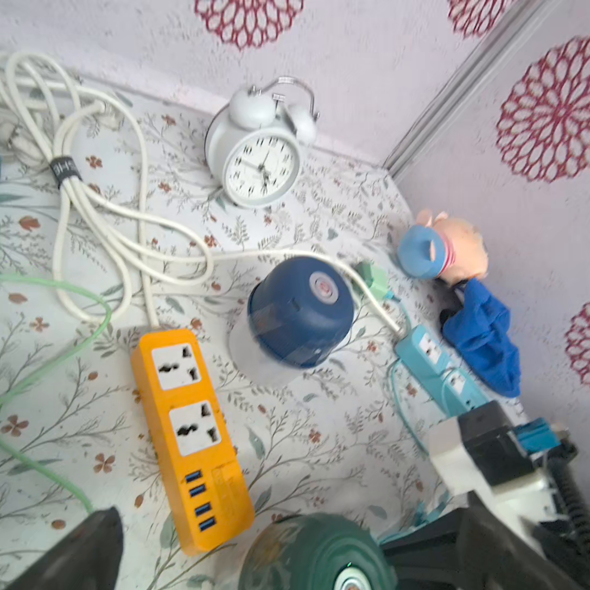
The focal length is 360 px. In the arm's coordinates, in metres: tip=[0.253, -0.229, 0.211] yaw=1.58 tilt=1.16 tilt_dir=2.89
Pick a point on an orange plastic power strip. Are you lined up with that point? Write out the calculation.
Orange plastic power strip: at (211, 505)
Going straight down, the gripper lands at: (138, 573)
Gap right in the image ≈ 0.033 m
Gap up in the image ≈ 0.037 m
Image right, in the arm's axes = (cos(yaw), sin(yaw)) = (cos(1.58), sin(1.58)) = (-0.009, 1.000)
Image up, in the arm's axes = (-sin(yaw), cos(yaw)) = (-1.000, -0.009)
Move = gap right × image right + gap up × image up = 0.033 × (-0.009, 1.000) + 0.037 × (-1.000, -0.009) = (-0.037, 0.033) m
Goal = tip + move = (0.253, -0.229) + (-0.037, 0.033) = (0.216, -0.196) m
Length of the move = √((-0.037)² + 0.033²) = 0.050 m
Lined up (within 0.02 m)? 0.050 ≥ 0.02, so no
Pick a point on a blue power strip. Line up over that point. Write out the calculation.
Blue power strip: at (457, 394)
Going straight down, the gripper lands at: (138, 573)
Gap right in the image ≈ 0.343 m
Gap up in the image ≈ 0.189 m
Image right, in the arm's axes = (cos(yaw), sin(yaw)) = (cos(1.58), sin(1.58)) = (-0.009, 1.000)
Image up, in the arm's axes = (-sin(yaw), cos(yaw)) = (-1.000, -0.009)
Move = gap right × image right + gap up × image up = 0.343 × (-0.009, 1.000) + 0.189 × (-1.000, -0.009) = (-0.192, 0.341) m
Goal = tip + move = (0.253, -0.229) + (-0.192, 0.341) = (0.061, 0.112) m
Length of the move = √((-0.192)² + 0.341²) = 0.391 m
Lined up before moving (within 0.02 m)? 0.391 ≥ 0.02, so no
